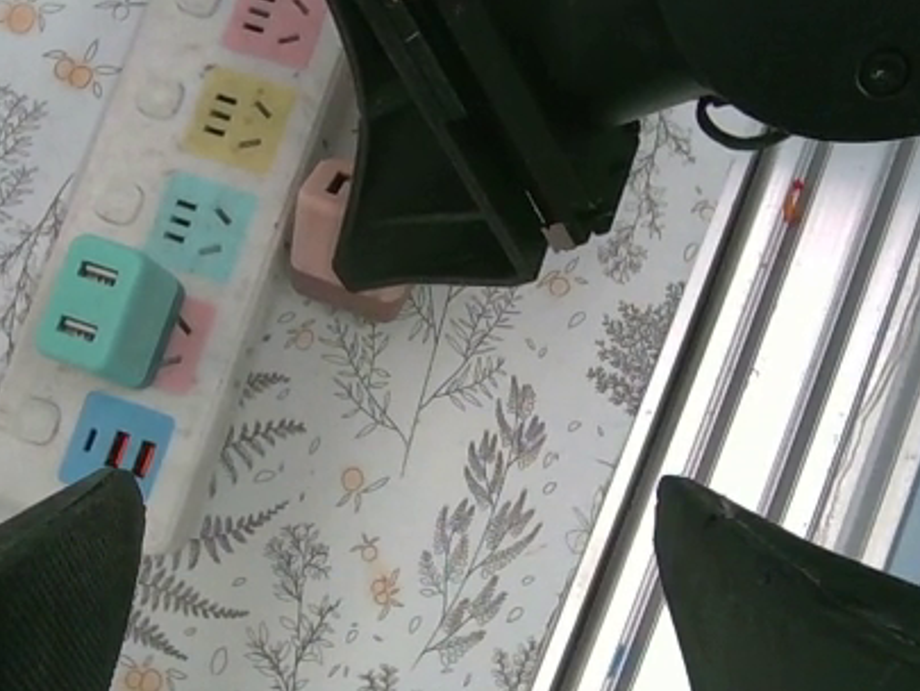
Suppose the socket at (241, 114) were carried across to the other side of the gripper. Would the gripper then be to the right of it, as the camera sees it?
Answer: no
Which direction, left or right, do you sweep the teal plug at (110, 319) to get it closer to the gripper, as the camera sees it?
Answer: right
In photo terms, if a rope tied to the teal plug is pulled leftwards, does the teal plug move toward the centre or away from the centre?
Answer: away from the centre
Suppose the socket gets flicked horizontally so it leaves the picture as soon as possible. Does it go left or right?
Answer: left
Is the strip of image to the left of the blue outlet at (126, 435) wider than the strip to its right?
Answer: no
